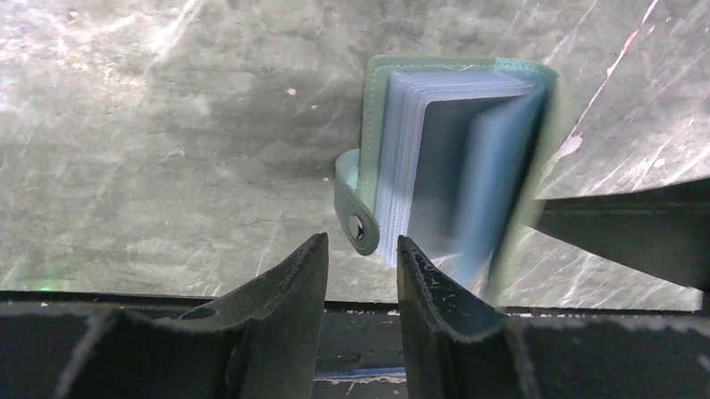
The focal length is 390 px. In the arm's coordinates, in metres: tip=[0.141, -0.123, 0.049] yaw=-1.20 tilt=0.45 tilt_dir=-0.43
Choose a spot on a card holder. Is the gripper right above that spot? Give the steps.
Card holder: pixel (355, 178)
Spot straight below the gripper: (353, 224)
Gap right in the image ≈ 0.010 m
Gap up in the image ≈ 0.003 m
Image right, in the arm's axes = (cos(yaw), sin(yaw)) = (cos(-1.20), sin(-1.20)) = (0.362, -0.932)
Image up, in the arm's axes = (-sin(yaw), cos(yaw)) = (0.932, 0.362)
Move = gap right × image right + gap up × image up = 0.010 × (0.362, -0.932) + 0.003 × (0.932, 0.362) = (0.006, -0.008) m
Goal = tip + move = (0.141, -0.123) + (0.006, -0.008) = (0.147, -0.131) m
Length of the move = √(0.006² + (-0.008)²) = 0.010 m
Lined up (within 0.02 m)? 0.010 < 0.02, so yes
